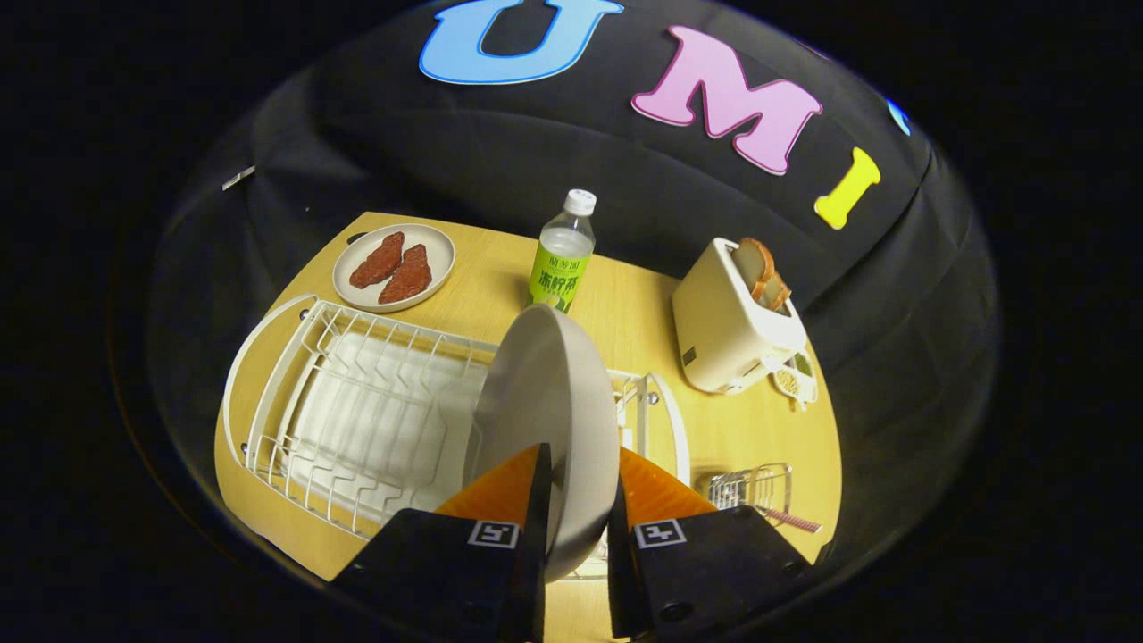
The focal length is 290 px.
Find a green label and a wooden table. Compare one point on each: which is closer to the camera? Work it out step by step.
Green label: pixel (565, 254), depth ≈ 29.6 cm
Wooden table: pixel (634, 312), depth ≈ 48.1 cm
Comparison: 29.6 < 48.1
Closer: green label
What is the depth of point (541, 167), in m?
0.448
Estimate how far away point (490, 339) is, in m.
0.362
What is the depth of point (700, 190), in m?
0.479
